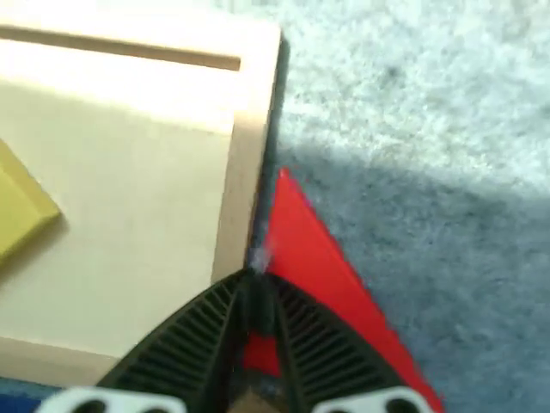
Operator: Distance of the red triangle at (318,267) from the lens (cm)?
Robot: About 12.3 centimeters.
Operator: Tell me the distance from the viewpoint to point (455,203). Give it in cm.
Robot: About 11.7 centimeters.
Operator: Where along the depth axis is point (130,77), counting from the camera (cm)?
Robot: About 11.0 centimeters.
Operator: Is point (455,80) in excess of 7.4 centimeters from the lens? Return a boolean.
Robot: True
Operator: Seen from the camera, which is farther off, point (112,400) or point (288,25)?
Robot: Point (288,25).
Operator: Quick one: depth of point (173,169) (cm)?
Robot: About 11.7 centimeters.
